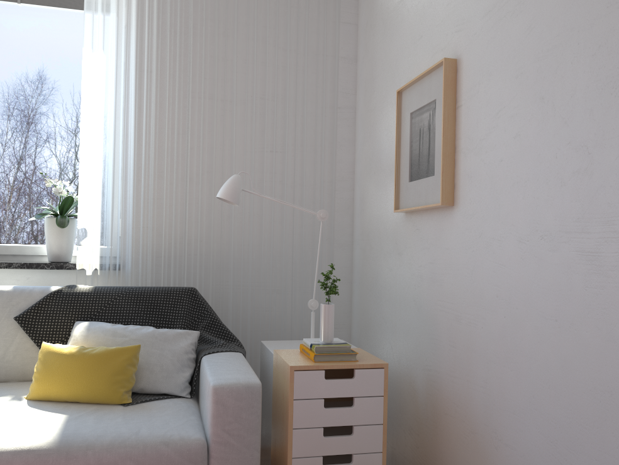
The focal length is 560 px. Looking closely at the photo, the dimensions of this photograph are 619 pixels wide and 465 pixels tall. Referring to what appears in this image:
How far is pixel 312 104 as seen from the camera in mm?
2941

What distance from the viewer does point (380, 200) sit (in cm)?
268

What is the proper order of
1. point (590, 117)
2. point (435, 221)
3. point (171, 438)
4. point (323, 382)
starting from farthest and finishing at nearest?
point (435, 221), point (323, 382), point (171, 438), point (590, 117)

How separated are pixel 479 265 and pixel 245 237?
1367mm

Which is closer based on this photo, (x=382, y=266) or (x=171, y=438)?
(x=171, y=438)

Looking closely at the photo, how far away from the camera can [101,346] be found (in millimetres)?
2178

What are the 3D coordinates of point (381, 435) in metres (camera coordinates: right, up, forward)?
(0.25, -0.70, 1.91)

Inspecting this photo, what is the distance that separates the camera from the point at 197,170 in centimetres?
278

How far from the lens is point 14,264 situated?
8.58ft

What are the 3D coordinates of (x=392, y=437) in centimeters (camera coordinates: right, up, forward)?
(37, -91, 245)

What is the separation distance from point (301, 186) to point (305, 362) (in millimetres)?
1223

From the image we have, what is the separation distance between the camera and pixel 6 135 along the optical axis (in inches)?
114

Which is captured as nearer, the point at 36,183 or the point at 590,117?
the point at 590,117

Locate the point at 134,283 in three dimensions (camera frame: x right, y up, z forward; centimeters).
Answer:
(-85, -25, 270)

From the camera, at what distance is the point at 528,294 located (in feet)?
5.13

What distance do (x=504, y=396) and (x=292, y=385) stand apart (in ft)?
2.18

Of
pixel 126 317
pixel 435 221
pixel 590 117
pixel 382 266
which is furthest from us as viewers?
pixel 382 266

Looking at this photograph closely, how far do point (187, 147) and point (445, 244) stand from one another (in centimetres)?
141

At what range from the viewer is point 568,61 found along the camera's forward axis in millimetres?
1439

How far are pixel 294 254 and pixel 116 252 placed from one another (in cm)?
88

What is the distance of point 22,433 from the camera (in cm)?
168

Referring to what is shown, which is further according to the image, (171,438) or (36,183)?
(36,183)

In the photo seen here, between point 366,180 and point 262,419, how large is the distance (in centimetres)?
128
